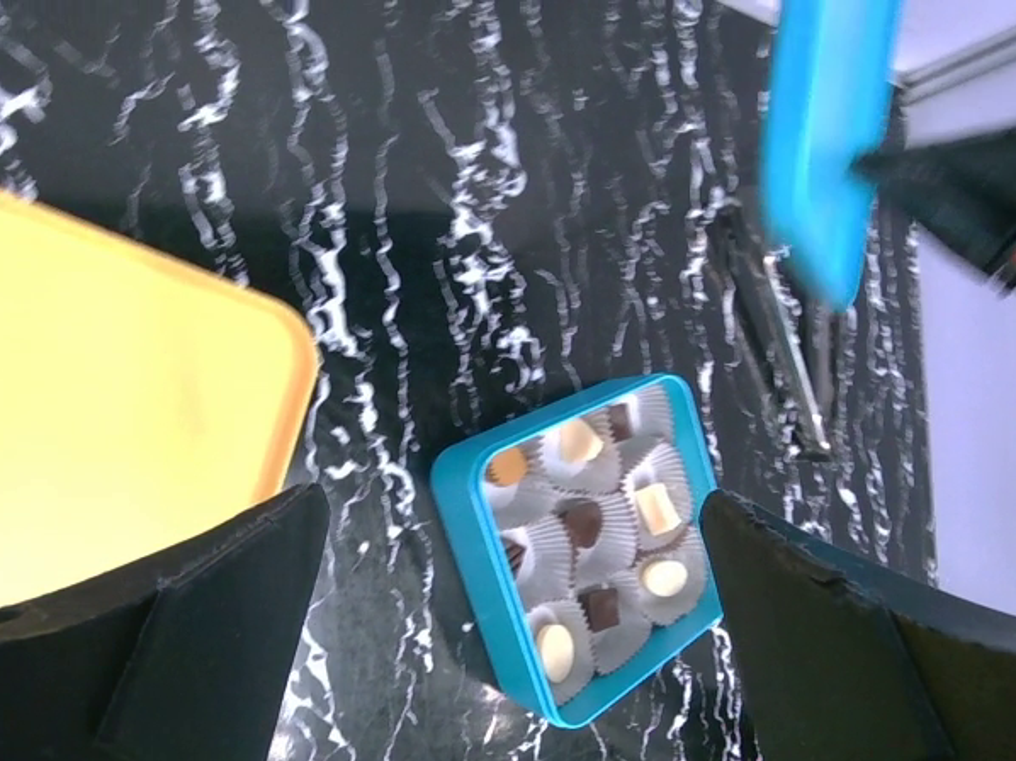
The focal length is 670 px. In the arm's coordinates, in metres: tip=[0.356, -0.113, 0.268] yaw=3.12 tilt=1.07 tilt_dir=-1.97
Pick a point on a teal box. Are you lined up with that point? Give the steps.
Teal box: pixel (473, 534)
Where the gripper would land if it went straight down: (256, 479)
Offset right in the image ~ 0.115 m
Offset up in the image ~ -0.031 m
Image right, in the arm's axes = (cos(yaw), sin(yaw)) = (cos(3.12), sin(3.12)) = (-1.000, 0.022)
Image up, in the arm's axes = (-sin(yaw), cos(yaw)) = (-0.022, -1.000)
Move = offset right * image right + offset up * image up = 0.115 * (-1.000, 0.022) + (-0.031) * (-0.022, -1.000) = (-0.114, 0.034) m
Target = tip + move = (0.356, -0.113) + (-0.114, 0.034) = (0.242, -0.079) m
Length of the move = sqrt((-0.114)**2 + 0.034**2) = 0.119 m
Lined up (within 0.02 m)? 0.119 >= 0.02, so no
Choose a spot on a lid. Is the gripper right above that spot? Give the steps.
Lid: pixel (148, 383)
Where the gripper would land if it went straight down: (256, 479)
Offset right in the image ~ -0.056 m
Offset up in the image ~ 0.048 m
Image right, in the arm's axes = (cos(yaw), sin(yaw)) = (cos(3.12), sin(3.12)) = (-1.000, 0.022)
Image up, in the arm's axes = (-sin(yaw), cos(yaw)) = (-0.022, -1.000)
Move = offset right * image right + offset up * image up = -0.056 * (-1.000, 0.022) + 0.048 * (-0.022, -1.000) = (0.055, -0.049) m
Target = tip + move = (0.356, -0.113) + (0.055, -0.049) = (0.411, -0.162) m
Length of the move = sqrt(0.055**2 + (-0.049)**2) = 0.074 m
Lined up (within 0.02 m)? 0.074 >= 0.02, so no
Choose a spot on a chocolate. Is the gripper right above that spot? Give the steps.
Chocolate: pixel (581, 518)
Where the gripper would land if it went straight down: (256, 479)
Offset right in the image ~ 0.207 m
Offset up in the image ~ -0.025 m
Image right, in the arm's axes = (cos(yaw), sin(yaw)) = (cos(3.12), sin(3.12)) = (-1.000, 0.022)
Image up, in the arm's axes = (-sin(yaw), cos(yaw)) = (-0.022, -1.000)
Move = offset right * image right + offset up * image up = 0.207 * (-1.000, 0.022) + (-0.025) * (-0.022, -1.000) = (-0.206, 0.030) m
Target = tip + move = (0.356, -0.113) + (-0.206, 0.030) = (0.150, -0.083) m
Length of the move = sqrt((-0.206)**2 + 0.030**2) = 0.208 m
Lined up (within 0.02 m)? 0.208 >= 0.02, so no
